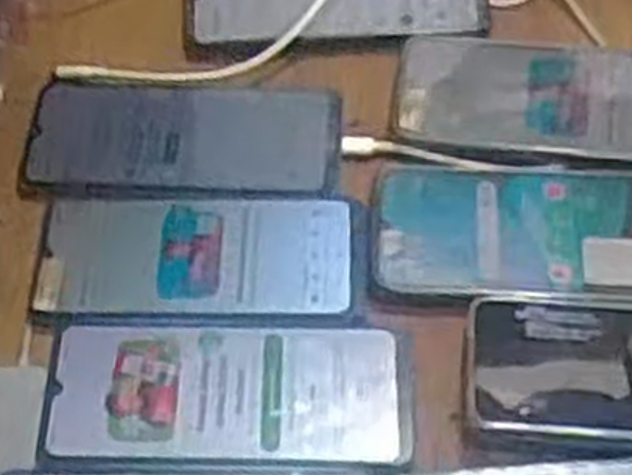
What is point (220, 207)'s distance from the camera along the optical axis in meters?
0.625

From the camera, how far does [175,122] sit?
25.90 inches

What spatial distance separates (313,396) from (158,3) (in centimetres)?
27.9

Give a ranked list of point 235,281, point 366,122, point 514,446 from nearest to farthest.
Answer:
point 514,446, point 235,281, point 366,122

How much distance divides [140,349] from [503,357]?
16.7cm

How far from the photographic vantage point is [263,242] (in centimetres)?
61.3

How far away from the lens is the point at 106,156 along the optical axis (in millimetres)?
651

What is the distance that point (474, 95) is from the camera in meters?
0.673

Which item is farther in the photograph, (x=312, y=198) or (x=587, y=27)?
(x=587, y=27)

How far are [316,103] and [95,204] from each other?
133 millimetres

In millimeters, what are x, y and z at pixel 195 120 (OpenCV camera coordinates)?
(-64, -62, 659)

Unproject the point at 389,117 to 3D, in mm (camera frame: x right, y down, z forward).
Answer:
(40, -64, 669)

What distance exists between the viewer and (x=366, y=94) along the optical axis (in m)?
0.680

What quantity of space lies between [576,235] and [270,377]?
0.556 ft

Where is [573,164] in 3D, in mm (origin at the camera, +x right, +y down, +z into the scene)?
(132, -37, 641)

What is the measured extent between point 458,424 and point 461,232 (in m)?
0.105

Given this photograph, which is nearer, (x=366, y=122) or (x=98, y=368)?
(x=98, y=368)

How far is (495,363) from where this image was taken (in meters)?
0.560

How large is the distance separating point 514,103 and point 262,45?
0.145 m

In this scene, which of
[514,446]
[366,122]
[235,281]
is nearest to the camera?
[514,446]

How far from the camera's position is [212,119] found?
659 mm

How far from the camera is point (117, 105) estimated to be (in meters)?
0.672

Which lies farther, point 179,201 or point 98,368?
point 179,201
